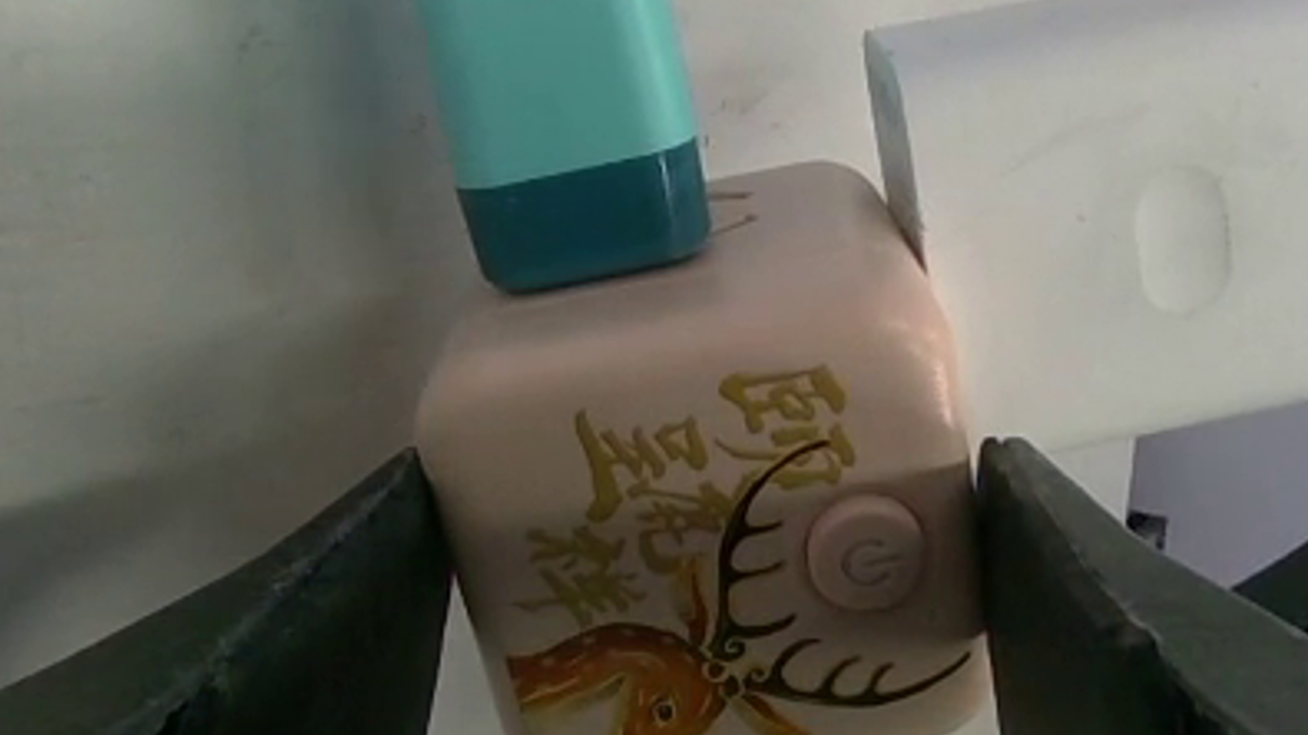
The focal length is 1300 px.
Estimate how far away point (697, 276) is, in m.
0.14
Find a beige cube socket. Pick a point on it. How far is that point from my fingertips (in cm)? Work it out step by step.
Where the fingertips would meet: pixel (721, 466), depth: about 14.8 cm
Beige cube socket: pixel (700, 465), depth: about 12.7 cm
Forward = object depth - fingertip depth = 12.7 - 14.8 = -2.1 cm
Right of the fingertips: about -0.1 cm
Down from the fingertips: about -0.3 cm
Total distance = sqrt(forward^2 + right^2 + down^2) = sqrt((-2.1)^2 + (-0.1)^2 + (-0.3)^2) = 2.1 cm
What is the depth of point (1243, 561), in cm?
67.0
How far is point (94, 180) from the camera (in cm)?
13.6
